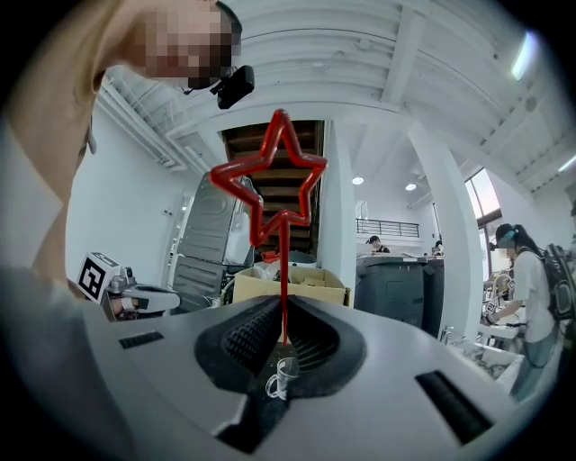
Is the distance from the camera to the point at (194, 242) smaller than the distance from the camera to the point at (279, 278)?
nope
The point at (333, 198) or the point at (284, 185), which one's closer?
the point at (333, 198)
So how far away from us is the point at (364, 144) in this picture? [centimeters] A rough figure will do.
around 210 centimetres
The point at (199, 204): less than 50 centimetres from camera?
nope
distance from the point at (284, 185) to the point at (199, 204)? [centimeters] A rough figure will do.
around 134 centimetres
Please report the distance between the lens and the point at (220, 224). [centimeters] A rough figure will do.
around 103 centimetres
